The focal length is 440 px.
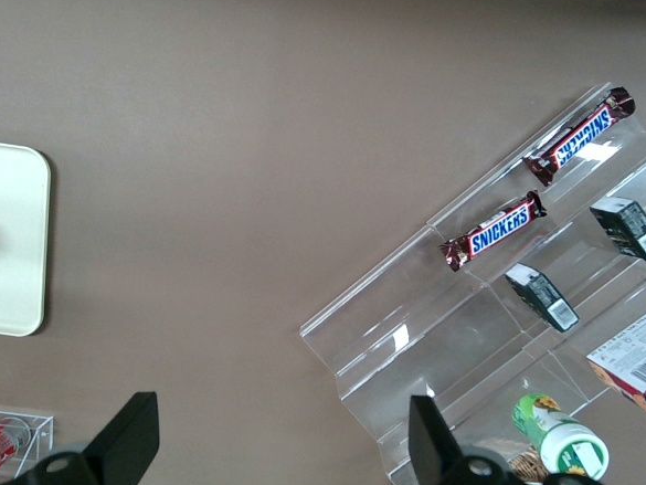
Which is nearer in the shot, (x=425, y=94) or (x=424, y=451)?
(x=424, y=451)

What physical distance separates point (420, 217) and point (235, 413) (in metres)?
0.386

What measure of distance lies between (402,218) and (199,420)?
0.412m

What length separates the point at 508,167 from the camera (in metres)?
0.581

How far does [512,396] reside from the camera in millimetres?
599

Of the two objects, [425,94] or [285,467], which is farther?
[285,467]

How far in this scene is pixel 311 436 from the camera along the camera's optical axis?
25.09 inches

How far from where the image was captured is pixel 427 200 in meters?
0.597

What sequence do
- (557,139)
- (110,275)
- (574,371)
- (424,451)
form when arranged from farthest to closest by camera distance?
(110,275), (574,371), (557,139), (424,451)

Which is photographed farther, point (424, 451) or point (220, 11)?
point (220, 11)

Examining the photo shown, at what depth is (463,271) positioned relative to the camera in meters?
0.587

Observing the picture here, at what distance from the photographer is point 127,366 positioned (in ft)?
2.063

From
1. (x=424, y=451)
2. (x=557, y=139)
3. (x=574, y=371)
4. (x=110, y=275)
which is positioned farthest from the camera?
(x=110, y=275)

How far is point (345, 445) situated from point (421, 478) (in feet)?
1.849

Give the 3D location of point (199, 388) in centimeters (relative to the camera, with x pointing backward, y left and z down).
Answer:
(-63.1, 17.8, 21.1)

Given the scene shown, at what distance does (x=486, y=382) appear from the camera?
0.611 metres

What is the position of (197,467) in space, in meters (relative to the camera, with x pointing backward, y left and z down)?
(-0.648, 0.186, 0.333)

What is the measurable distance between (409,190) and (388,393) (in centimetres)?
28.5

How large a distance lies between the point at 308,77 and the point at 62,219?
1.272 ft

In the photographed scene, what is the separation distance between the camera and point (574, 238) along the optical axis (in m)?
0.598

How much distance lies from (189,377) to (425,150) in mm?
459

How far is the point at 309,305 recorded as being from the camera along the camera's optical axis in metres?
0.614

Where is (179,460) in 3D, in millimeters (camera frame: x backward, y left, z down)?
(-646, 211, 321)
